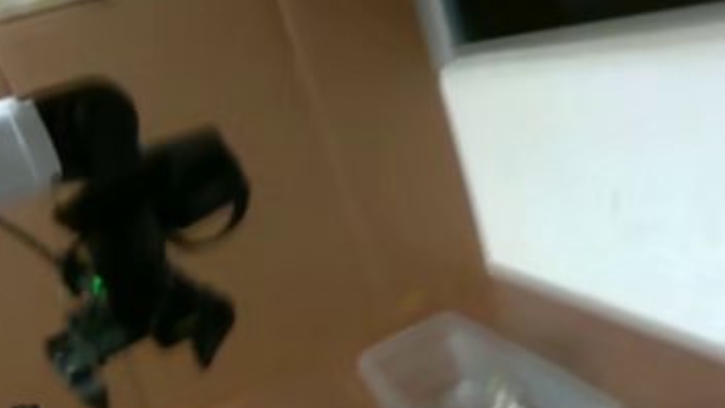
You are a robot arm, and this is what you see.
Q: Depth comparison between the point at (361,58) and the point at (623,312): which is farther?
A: Looks like the point at (361,58).
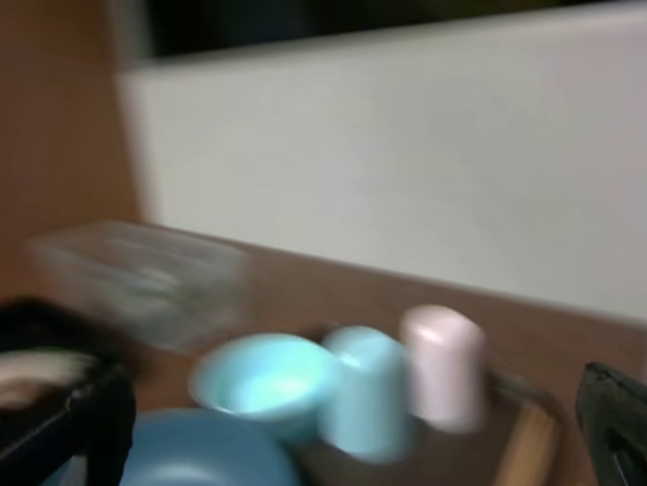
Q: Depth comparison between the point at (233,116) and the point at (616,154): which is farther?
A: Looks like the point at (233,116).
